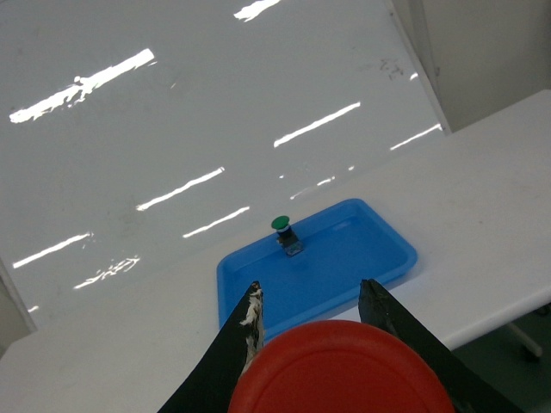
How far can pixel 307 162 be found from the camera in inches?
34.02

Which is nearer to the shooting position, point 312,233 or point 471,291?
point 471,291

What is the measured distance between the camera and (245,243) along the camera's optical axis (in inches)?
31.66

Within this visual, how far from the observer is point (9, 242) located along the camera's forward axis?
33.30 inches

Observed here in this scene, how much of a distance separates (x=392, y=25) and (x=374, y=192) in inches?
17.14

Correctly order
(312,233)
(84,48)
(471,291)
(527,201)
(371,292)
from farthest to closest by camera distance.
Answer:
(84,48) > (312,233) > (527,201) > (471,291) > (371,292)

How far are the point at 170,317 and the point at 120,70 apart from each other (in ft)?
1.95

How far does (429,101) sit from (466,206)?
378 mm

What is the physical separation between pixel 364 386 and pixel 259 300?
0.03m

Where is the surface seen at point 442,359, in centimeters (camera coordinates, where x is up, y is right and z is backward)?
(-2.8, 3.0, -6.6)

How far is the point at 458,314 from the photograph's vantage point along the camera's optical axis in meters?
0.44

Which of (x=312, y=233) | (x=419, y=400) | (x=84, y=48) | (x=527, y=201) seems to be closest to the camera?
(x=419, y=400)

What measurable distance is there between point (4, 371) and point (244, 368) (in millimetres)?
963

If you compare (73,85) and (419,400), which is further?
(73,85)

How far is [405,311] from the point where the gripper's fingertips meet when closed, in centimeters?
2.8

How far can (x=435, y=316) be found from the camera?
1.490ft

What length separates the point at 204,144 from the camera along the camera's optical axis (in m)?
0.85

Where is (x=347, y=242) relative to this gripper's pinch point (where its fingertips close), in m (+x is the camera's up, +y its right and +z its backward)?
(-0.030, 0.112, -0.552)

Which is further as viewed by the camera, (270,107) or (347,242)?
(270,107)

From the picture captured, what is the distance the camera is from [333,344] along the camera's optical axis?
6.6cm

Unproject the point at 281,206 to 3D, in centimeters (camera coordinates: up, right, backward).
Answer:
(2.1, -0.5, -86.9)

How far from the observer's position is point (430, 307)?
1.536 feet

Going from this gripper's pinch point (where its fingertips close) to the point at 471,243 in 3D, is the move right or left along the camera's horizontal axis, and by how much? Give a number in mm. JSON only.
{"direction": "right", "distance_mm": 284}

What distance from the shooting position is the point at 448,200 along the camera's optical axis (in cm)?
64.4

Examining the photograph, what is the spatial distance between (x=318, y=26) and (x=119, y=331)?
83.1 centimetres

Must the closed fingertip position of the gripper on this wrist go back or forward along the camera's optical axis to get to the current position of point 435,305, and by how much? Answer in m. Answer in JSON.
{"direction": "forward", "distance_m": 0.366}

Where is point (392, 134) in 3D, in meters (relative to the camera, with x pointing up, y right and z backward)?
(0.202, 0.274, -0.870)
